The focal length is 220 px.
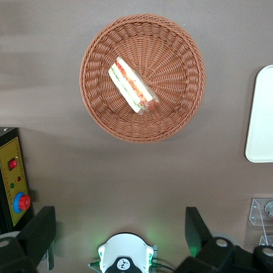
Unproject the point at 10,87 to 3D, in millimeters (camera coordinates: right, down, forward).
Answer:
(-332, -130, 583)

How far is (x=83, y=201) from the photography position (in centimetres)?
69.6

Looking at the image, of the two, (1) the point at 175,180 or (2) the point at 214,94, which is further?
(1) the point at 175,180

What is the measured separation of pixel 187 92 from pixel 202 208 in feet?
1.240

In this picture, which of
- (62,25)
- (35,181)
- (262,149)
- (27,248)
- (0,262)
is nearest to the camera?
(0,262)

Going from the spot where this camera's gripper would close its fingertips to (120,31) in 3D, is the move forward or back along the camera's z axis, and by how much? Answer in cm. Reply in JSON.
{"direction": "forward", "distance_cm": 33.1}

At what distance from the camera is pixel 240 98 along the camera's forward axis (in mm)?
574

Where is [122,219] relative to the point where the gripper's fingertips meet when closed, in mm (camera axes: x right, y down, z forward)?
(-37, 215, 552)

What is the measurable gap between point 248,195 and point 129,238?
1.297ft

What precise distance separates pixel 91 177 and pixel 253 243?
586 millimetres

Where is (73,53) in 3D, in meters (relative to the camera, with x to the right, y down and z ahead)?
(-0.156, -0.207, 0.551)

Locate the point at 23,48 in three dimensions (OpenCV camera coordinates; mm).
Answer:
(-280, -220, 550)

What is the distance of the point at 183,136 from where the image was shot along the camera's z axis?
61.5cm

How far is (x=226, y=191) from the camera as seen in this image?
0.668m

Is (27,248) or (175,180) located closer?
(27,248)

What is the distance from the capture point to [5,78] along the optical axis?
0.577m

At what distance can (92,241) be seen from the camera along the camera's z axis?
2.463ft

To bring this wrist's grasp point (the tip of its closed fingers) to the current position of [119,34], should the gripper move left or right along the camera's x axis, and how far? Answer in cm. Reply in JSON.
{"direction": "left", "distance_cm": 2.8}

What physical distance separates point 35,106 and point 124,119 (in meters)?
0.244

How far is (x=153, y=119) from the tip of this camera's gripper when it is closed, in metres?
0.439

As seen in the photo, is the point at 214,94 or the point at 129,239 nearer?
the point at 214,94

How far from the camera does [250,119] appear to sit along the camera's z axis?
58.9 cm

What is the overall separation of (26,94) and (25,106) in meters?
0.035

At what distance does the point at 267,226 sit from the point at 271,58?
0.522 meters

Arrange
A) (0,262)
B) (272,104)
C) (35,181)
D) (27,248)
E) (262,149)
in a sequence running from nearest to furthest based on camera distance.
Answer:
1. (0,262)
2. (27,248)
3. (272,104)
4. (262,149)
5. (35,181)

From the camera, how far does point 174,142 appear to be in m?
0.621

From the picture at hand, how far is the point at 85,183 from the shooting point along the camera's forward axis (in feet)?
2.213
